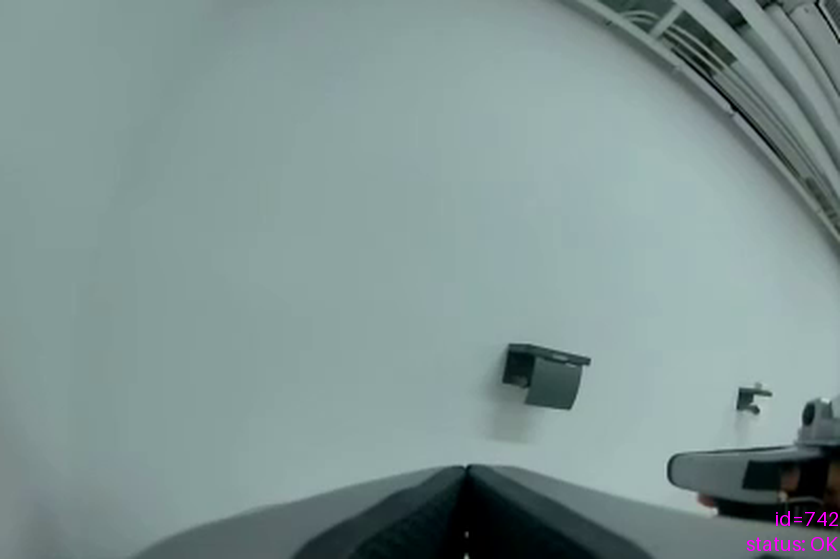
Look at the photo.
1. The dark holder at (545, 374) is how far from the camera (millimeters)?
671
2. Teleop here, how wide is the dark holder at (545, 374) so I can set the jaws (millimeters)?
125
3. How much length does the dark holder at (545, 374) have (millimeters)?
180
